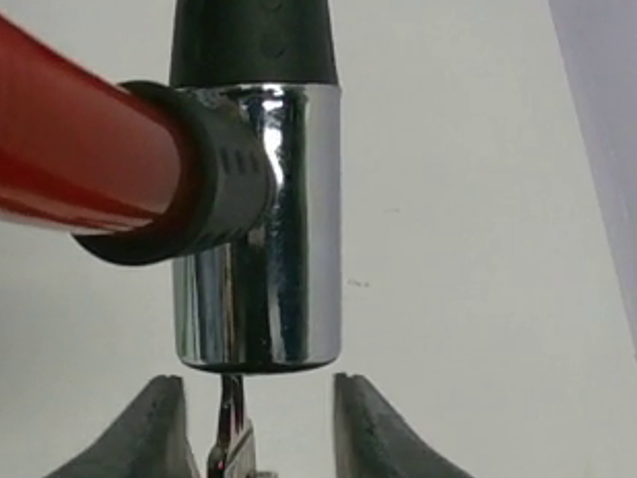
When point x=229, y=21 and point x=95, y=353 are compared by camera distance, the farther is point x=95, y=353.
When point x=165, y=359 and point x=479, y=13 are compared by camera distance, the farther is point x=479, y=13.
When point x=170, y=435 and point x=351, y=23 are compared by camera distance, the farther is point x=351, y=23.
